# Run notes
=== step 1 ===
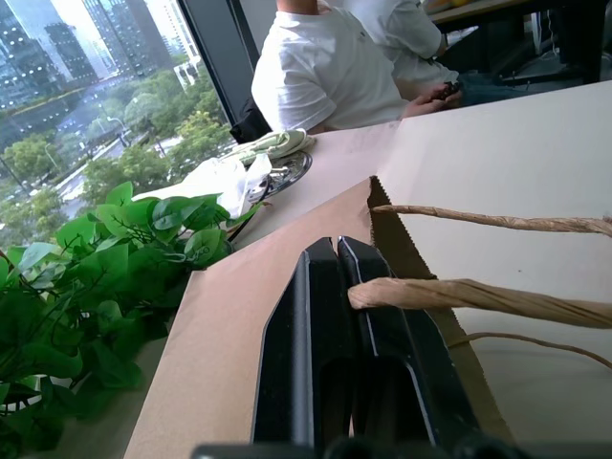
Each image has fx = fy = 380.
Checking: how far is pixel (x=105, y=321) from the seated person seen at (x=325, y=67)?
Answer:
78.3cm
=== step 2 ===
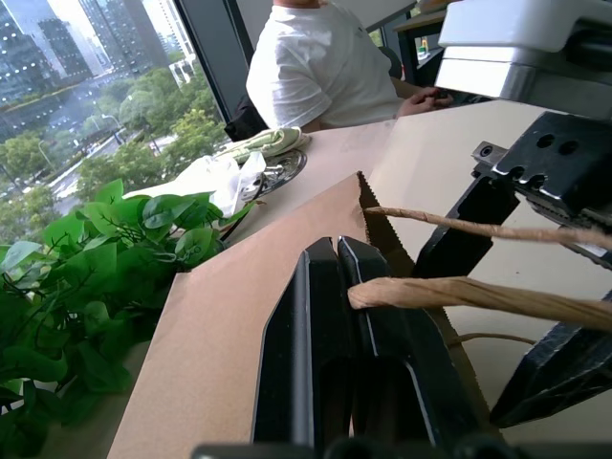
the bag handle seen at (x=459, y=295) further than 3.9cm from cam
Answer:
yes
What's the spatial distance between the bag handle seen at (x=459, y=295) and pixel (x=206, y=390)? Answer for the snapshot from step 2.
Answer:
11.8cm
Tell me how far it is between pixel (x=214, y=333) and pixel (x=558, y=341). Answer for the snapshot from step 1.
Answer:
21.5cm
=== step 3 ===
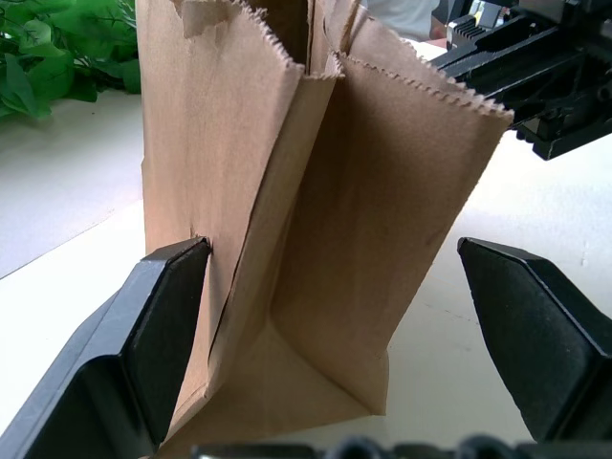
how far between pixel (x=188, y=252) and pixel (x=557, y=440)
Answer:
8.0cm
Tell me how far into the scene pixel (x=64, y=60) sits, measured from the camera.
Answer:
30.1cm
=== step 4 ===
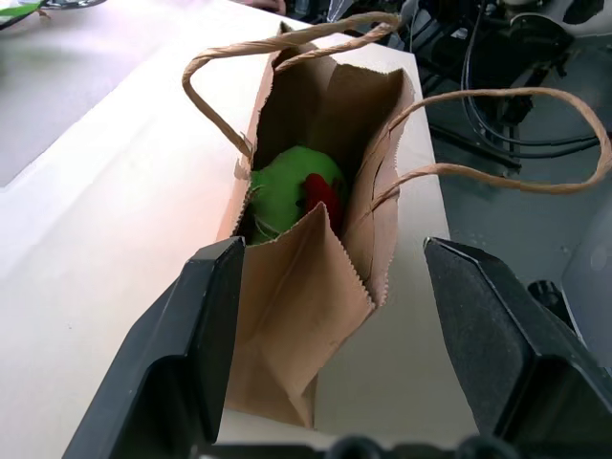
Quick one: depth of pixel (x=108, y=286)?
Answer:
24.6cm
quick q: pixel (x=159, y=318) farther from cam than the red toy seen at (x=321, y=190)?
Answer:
no
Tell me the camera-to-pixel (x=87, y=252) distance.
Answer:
25.9cm
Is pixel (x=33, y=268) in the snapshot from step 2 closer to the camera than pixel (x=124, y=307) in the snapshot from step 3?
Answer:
no
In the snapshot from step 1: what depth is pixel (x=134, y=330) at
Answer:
35.2cm
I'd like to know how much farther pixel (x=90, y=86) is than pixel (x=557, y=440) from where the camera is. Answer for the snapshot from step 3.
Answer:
27.6cm
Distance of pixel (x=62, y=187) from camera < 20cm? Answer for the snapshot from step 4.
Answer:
no
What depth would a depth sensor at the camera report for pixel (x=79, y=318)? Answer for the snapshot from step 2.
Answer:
33.1cm
